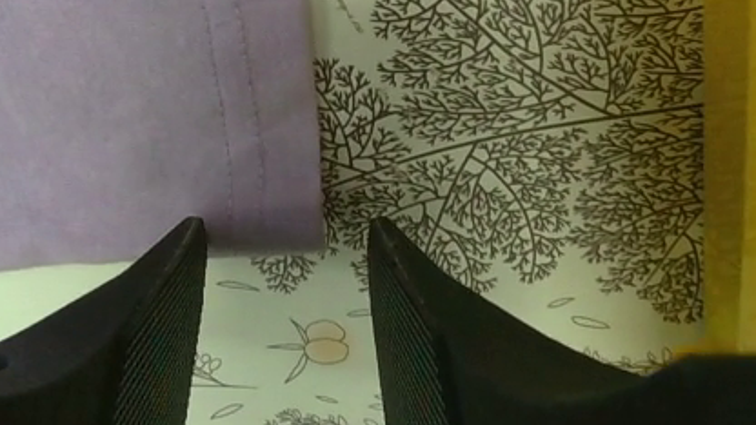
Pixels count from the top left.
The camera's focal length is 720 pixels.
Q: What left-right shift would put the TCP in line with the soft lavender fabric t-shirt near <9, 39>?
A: It's 5.5 cm to the left.
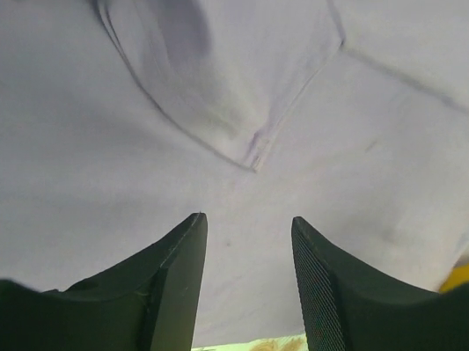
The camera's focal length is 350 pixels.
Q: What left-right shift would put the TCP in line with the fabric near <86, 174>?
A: It's 7.8 cm to the left.
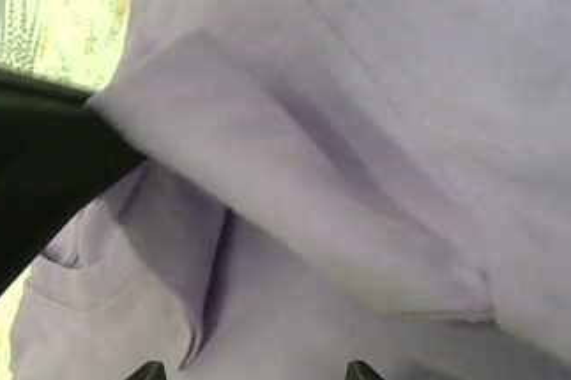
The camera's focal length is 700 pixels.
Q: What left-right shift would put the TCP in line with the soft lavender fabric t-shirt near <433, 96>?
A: It's 3.9 cm to the right.
